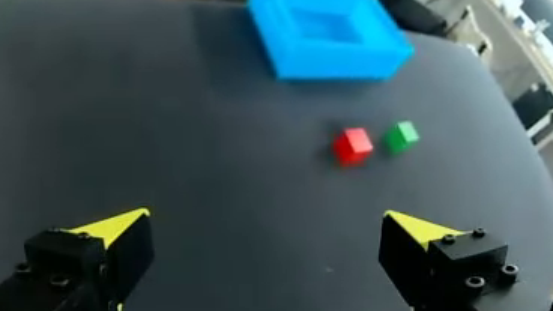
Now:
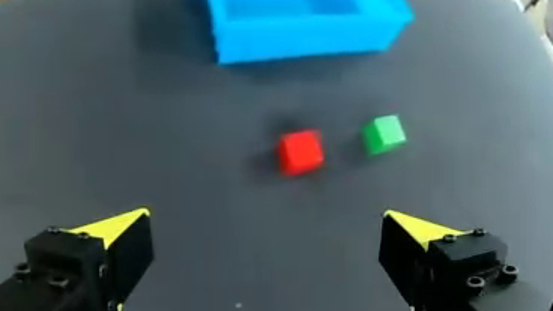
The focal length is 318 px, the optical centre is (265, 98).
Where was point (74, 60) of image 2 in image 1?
[144, 57]
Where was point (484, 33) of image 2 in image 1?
[451, 70]
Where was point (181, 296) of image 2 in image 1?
[284, 268]
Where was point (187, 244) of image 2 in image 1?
[282, 219]
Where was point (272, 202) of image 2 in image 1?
[338, 182]
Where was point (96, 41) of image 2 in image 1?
[164, 43]
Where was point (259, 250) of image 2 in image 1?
[337, 221]
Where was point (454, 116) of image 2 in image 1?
[441, 128]
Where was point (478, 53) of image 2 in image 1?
[449, 84]
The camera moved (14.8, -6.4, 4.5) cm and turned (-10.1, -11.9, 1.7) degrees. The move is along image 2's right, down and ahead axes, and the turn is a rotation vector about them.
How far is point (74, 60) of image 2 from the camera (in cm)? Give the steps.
Same point in image 1: (144, 57)
Lens distortion: too large to triangulate
Depth ≈ 31.0 cm
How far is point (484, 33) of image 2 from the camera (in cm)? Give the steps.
Same point in image 1: (451, 70)
Lens distortion: too large to triangulate
Depth ≈ 48.7 cm
